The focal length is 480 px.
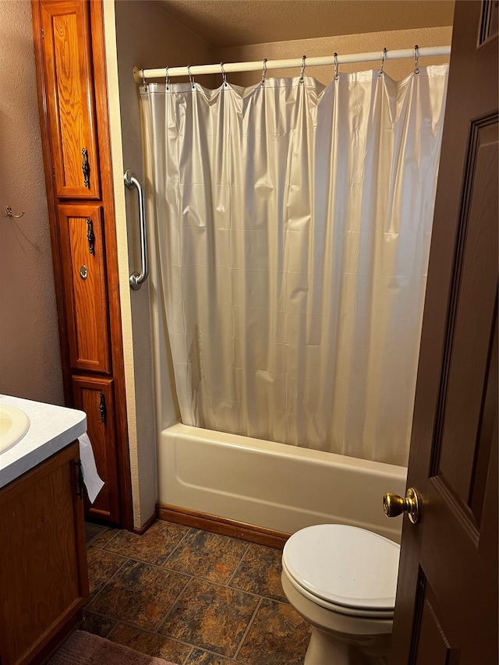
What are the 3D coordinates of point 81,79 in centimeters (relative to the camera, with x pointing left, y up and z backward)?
(65, 97, -183)

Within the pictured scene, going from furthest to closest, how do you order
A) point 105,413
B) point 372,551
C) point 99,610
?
point 105,413, point 99,610, point 372,551

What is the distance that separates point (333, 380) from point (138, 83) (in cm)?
146

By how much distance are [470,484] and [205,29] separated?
2.30 m

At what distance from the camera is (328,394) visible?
205cm

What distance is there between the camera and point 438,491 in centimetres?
81

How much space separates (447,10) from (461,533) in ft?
6.93

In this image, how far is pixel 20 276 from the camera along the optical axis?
1.95 m

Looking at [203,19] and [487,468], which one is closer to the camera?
[487,468]

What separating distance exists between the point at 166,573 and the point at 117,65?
79.7 inches

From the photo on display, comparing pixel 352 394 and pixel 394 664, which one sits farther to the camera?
pixel 352 394

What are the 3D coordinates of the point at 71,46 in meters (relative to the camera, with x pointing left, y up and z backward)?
(0.68, 1.09, -1.82)

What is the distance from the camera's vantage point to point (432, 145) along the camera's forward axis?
168 cm

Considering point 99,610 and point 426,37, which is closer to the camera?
point 99,610

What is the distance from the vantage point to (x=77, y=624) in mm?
1723

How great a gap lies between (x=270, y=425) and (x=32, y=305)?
1.17m

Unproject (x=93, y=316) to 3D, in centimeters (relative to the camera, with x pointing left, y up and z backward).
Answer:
(68, 7, -207)

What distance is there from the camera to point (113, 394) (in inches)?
83.8

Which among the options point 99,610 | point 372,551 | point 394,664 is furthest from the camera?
point 99,610

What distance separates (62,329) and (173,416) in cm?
67

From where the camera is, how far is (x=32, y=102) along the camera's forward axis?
190 cm

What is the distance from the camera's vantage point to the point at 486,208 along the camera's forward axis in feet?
2.16

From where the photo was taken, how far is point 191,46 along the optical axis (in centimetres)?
228
